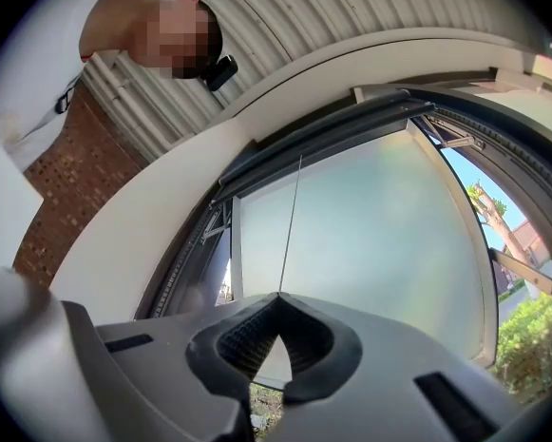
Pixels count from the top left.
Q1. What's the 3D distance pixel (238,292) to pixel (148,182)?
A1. I get 0.514 m.

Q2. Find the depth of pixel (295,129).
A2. The depth is 1.062 m.

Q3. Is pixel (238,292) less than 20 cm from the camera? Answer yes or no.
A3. no

